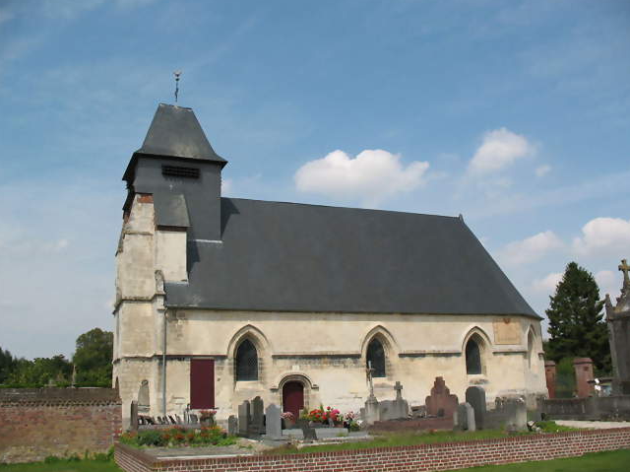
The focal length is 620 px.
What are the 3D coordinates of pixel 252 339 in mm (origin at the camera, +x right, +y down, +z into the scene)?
(-2204, 3645, 21900)

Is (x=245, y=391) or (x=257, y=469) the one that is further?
(x=245, y=391)

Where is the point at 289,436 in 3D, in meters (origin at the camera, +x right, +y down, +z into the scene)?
(-0.60, 4.78, 14.85)

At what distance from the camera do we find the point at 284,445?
1312 centimetres

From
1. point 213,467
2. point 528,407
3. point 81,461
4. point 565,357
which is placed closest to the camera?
point 213,467

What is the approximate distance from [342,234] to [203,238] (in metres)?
6.32

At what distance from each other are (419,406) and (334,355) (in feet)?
11.6

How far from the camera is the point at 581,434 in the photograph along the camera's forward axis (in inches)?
534

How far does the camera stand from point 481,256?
28.7m

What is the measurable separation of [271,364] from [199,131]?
10051mm

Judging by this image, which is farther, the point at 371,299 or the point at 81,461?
the point at 371,299

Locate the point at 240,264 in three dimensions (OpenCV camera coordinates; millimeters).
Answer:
(-2825, 1086, 23600)

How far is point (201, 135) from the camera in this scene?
2534 centimetres

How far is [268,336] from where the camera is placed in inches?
860

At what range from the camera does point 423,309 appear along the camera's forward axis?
24.4 meters

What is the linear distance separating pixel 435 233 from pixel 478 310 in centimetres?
509

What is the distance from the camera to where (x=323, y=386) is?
22.1 meters

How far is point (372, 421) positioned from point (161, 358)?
7.11 meters

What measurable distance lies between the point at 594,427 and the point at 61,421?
14505 millimetres

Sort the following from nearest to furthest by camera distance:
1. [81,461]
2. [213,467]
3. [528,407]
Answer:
[213,467] → [81,461] → [528,407]

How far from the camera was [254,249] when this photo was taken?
24551mm

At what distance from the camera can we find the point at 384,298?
24.3 metres
